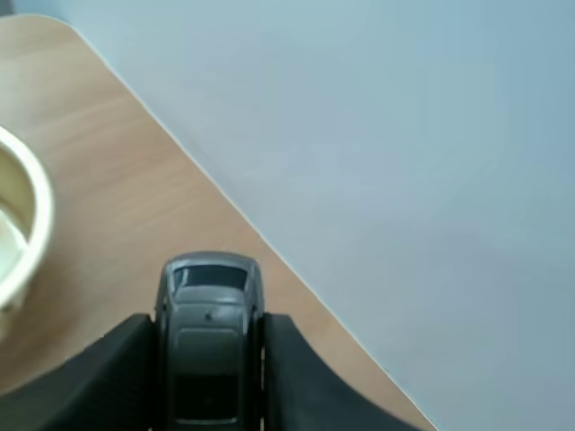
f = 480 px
point [54, 192] / the car near [209, 360] distance:
29.9cm
the car near [209, 360] z distance from camera:
10.4cm
point [72, 158] → point [300, 270] length:
20.4cm
range to point [480, 414]:
29.5cm
distance from point [99, 359] to point [209, 268]:
3.6cm
less depth (point [72, 158] vs point [407, 274]):
point [407, 274]
closer to camera (point [99, 359] vs point [300, 270]):
point [99, 359]
closer one (point [209, 268], point [54, 192]):
point [209, 268]
